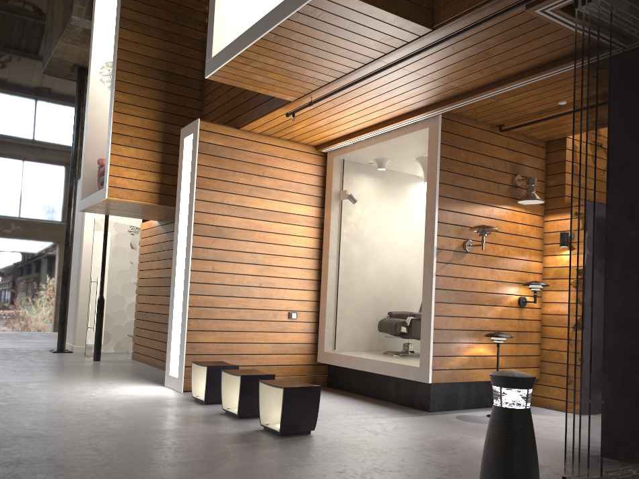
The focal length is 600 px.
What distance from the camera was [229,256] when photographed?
695cm

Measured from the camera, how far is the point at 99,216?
10.8m

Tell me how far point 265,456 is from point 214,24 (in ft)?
12.4

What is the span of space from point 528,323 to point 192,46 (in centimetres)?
558

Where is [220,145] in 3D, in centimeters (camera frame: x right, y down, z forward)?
(-115, -108, 700)

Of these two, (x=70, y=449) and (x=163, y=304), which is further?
(x=163, y=304)

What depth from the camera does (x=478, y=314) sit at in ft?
20.5

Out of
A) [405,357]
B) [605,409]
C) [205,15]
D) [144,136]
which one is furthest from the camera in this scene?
[205,15]

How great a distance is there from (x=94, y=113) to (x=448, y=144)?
538cm

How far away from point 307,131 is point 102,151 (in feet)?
11.5

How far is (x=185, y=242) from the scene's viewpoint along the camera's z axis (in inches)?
270

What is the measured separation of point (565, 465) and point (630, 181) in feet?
5.54

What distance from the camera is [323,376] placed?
297 inches

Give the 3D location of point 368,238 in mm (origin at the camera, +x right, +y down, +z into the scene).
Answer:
(648, -7, 7864)

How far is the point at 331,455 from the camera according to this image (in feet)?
13.4

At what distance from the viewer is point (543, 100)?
5.68 metres

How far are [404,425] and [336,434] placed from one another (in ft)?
2.69

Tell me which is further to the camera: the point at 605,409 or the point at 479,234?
the point at 479,234

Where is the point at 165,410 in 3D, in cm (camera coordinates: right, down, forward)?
(-141, 158, 543)

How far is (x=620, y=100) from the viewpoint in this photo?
3477 mm

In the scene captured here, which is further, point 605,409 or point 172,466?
point 172,466

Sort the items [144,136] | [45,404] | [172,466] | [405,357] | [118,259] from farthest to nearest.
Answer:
[118,259] > [144,136] > [405,357] > [45,404] > [172,466]

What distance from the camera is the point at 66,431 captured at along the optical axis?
4.41 metres
